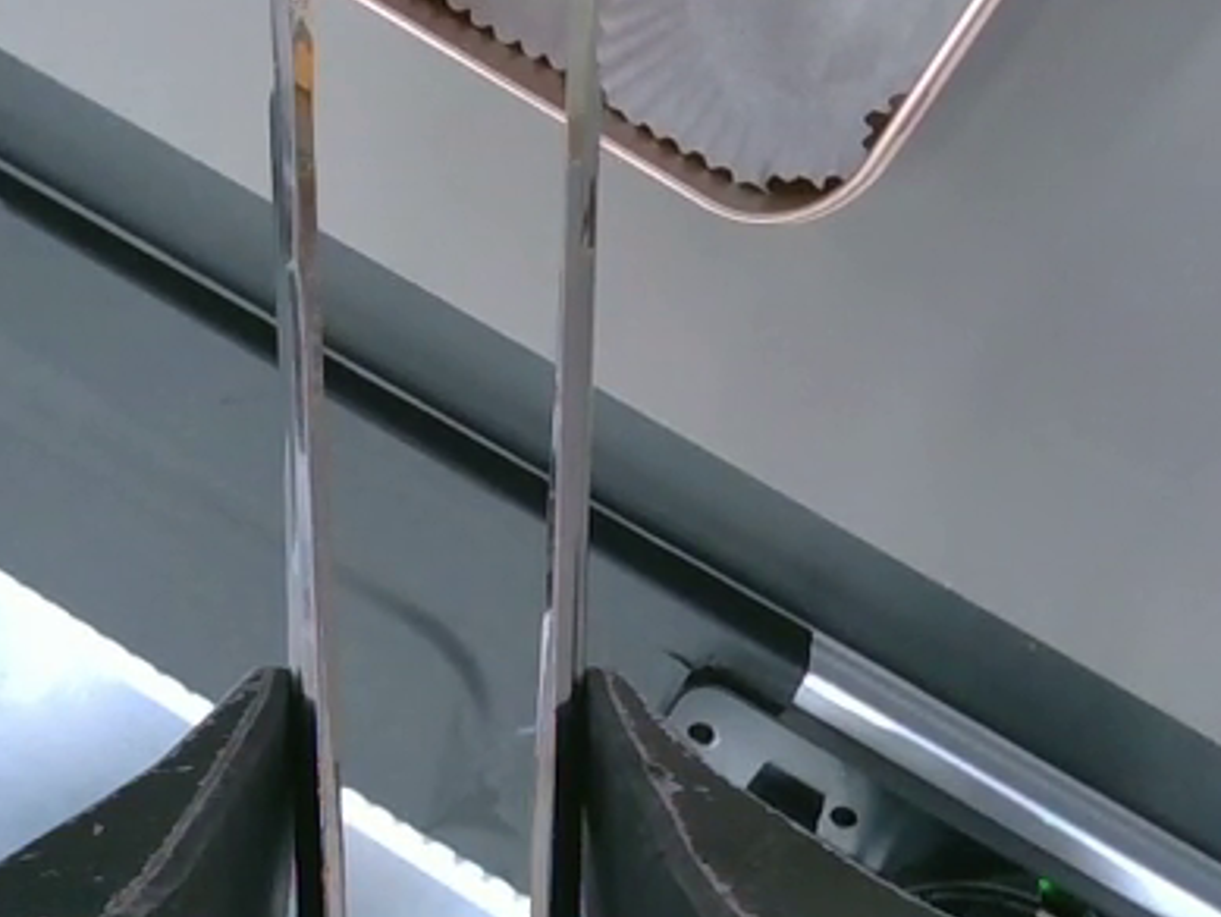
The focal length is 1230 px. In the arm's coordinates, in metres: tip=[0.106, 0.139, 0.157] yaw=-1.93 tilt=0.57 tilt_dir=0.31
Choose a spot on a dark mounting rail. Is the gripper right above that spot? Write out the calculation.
Dark mounting rail: pixel (943, 701)
Where the gripper would land: (699, 344)
Gap right in the image: about 0.067 m
Gap up in the image: about -0.087 m
Image right, in the arm's axes = (cos(yaw), sin(yaw)) = (cos(-1.93), sin(-1.93)) = (-0.352, -0.936)
Image up, in the arm's axes = (-sin(yaw), cos(yaw)) = (0.936, -0.352)
Move = gap right * image right + gap up * image up = 0.067 * (-0.352, -0.936) + (-0.087) * (0.936, -0.352) = (-0.105, -0.032) m
New position = tip + move = (0.106, 0.139) + (-0.105, -0.032) = (0.001, 0.107) m
Distance to move = sqrt((-0.105)^2 + (-0.032)^2) = 0.110 m
Lined up (within 0.02 m)? 0.110 >= 0.02, so no
